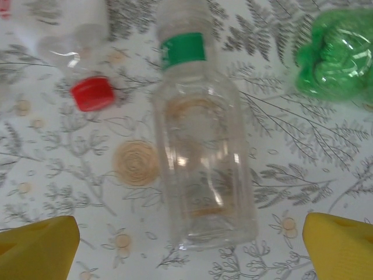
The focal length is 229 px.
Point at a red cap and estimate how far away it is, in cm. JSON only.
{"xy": [92, 93], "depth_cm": 16.4}
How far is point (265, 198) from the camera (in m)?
0.189
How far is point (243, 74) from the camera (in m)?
0.191
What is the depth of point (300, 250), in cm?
18.8
